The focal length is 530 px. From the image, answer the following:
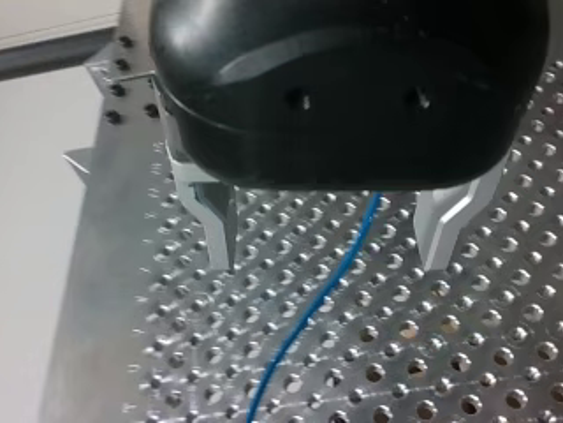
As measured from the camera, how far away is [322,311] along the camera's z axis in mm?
283

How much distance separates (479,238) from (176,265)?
0.563 feet

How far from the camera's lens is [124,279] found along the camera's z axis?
315 mm

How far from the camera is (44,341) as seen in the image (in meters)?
1.154

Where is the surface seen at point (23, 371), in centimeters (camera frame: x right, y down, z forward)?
(-53.8, 33.3, 112.0)

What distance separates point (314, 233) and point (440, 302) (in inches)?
3.17

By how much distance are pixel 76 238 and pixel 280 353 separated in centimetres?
15.7

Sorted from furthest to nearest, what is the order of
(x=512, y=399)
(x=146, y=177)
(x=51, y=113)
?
(x=51, y=113) → (x=146, y=177) → (x=512, y=399)

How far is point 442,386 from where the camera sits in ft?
0.816

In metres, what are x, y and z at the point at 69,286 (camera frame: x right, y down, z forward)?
(-0.126, 0.045, 0.320)

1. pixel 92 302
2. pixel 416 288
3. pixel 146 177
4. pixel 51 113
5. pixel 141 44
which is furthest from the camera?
pixel 51 113

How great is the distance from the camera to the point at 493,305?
0.870 feet

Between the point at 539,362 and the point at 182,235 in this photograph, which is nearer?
the point at 539,362

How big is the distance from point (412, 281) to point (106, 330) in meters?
0.169

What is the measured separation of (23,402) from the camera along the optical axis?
3.546ft

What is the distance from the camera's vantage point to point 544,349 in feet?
0.821

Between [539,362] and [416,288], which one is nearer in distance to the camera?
[539,362]

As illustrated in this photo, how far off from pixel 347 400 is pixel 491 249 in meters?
0.111

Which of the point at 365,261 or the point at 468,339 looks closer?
the point at 468,339

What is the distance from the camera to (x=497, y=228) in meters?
0.291

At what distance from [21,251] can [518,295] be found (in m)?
1.278

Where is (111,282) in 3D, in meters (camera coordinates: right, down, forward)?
(-0.100, 0.042, 0.315)

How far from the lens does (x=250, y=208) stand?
329 millimetres
